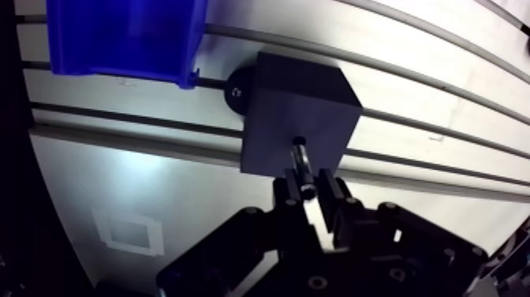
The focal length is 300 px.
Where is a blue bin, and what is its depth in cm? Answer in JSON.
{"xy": [133, 38], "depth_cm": 23.0}
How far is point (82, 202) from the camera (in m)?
0.35
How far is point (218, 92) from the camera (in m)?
0.27
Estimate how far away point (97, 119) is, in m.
0.28
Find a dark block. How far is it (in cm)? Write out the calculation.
Location: (304, 104)
Edge pixels: (248, 111), (351, 132)
Apparent size = √((351 − 248)² + (132 − 111)²) = 105 px
True size ≈ 7.6 cm
Distance = focal length × true size ÷ apparent size = 300 × 7.6 ÷ 105 = 21.7 cm
